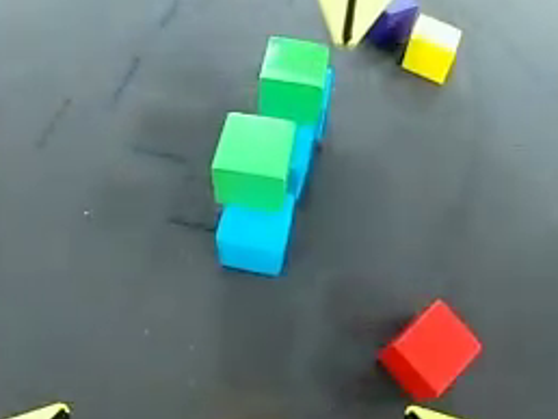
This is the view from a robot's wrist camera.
To shift a digital zoom from framing the red cube at (437, 344) to framing the green cube at (249, 171), which horizontal direction must the view pan in the image, right or left?

Left.

If this image were mirrored top-to-bottom, would the green cube at (249, 171) then be to the right or left of the red cube at (437, 344)?

Left.

In top-left-origin pixel coordinates, would checking whether the y of the green cube at (249, 171) is below the y of the blue cube at (249, 236) numerically return true?

Yes.

